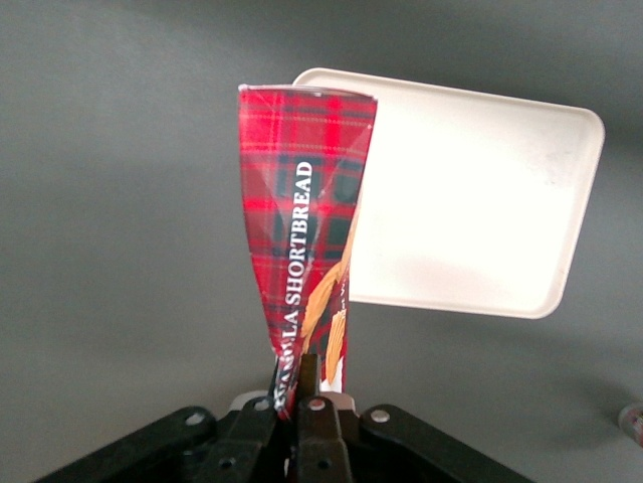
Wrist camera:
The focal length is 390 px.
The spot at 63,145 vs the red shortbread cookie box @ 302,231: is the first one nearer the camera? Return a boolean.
False

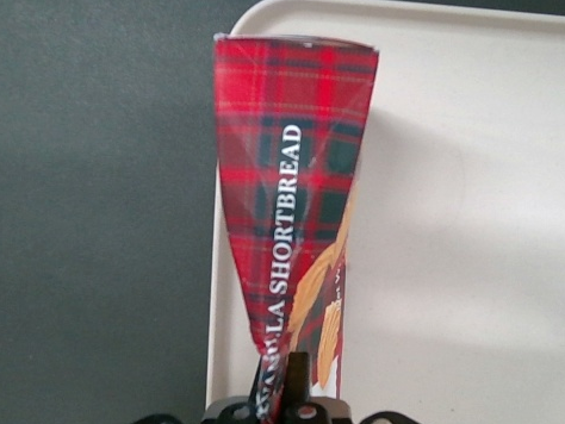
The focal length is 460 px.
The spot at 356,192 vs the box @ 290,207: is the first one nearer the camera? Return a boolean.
False

